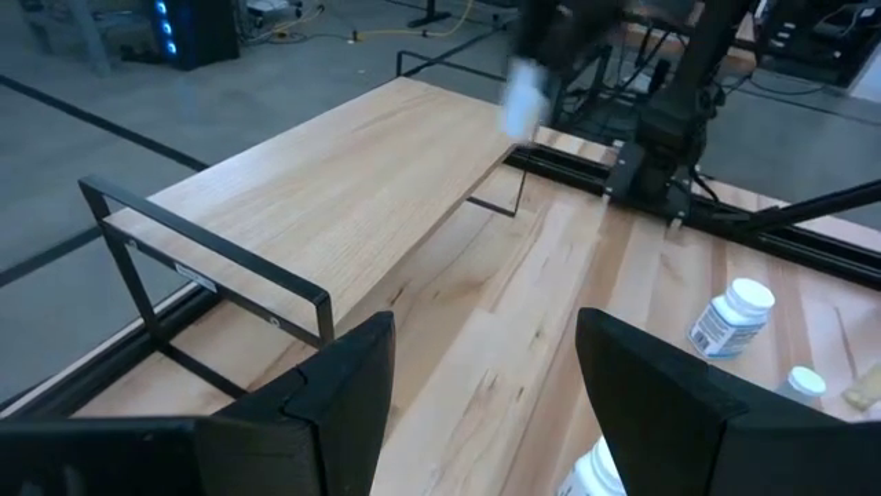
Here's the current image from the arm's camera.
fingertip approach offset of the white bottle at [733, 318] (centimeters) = 29.4
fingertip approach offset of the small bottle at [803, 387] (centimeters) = 22.5
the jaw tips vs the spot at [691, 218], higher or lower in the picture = lower
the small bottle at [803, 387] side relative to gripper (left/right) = right
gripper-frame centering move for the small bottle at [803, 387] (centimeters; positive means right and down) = [+30.0, +18.6]
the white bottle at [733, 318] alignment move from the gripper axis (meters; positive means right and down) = [+0.274, +0.156]
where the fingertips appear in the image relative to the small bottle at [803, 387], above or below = above
